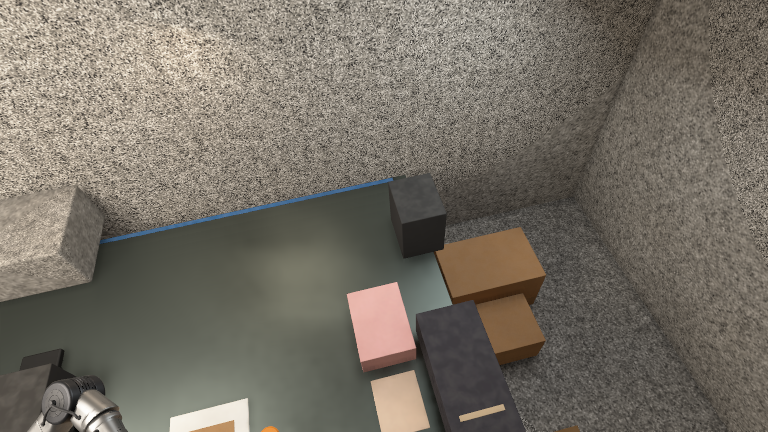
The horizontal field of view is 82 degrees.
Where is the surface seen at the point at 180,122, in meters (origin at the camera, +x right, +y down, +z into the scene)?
(-0.930, -0.427, 2.030)

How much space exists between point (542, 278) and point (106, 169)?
2.330 metres

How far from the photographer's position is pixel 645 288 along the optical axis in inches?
105.52

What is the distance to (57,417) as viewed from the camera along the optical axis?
1.032 metres

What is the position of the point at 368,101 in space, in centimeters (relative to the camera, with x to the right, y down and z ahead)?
(-7.6, -56.3, 218.2)

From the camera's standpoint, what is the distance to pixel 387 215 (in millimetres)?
2260

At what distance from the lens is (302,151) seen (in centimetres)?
233.1

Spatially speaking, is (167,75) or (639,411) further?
(639,411)

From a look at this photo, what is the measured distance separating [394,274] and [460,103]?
971mm

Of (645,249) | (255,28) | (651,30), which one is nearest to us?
(255,28)

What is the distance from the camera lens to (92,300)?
2058 millimetres

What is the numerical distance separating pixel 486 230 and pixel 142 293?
7.035ft

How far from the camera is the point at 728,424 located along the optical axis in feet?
7.435

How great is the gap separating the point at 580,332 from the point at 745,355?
0.770 meters

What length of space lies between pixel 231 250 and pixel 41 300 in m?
0.886

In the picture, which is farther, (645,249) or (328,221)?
(645,249)

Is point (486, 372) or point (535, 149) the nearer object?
point (486, 372)

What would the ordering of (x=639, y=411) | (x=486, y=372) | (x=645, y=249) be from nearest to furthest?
1. (x=486, y=372)
2. (x=639, y=411)
3. (x=645, y=249)

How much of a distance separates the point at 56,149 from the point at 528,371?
2627mm

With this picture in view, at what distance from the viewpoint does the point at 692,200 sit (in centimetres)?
217.8

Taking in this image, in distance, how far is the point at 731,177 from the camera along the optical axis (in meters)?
1.937

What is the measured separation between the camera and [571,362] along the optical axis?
2.534 m

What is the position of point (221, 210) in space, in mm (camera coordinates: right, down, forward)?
(-926, -31, 2530)
